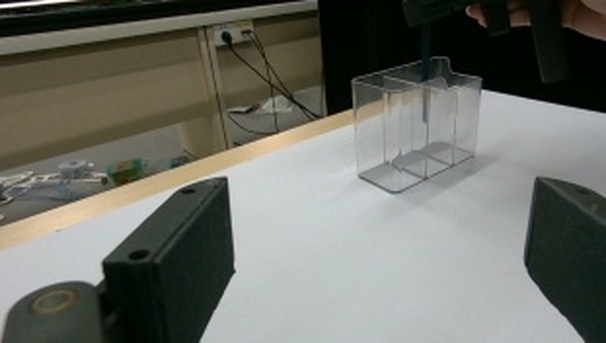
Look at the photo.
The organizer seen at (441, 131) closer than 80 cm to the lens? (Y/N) Y
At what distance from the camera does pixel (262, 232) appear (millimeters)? The depth is 359 mm.
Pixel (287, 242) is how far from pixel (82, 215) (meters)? approx 0.240 m
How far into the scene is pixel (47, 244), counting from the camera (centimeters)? 37.9 cm from the camera.
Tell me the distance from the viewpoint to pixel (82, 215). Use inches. Around 17.9 in.
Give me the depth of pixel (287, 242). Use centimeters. Somewhere near 34.4 cm.
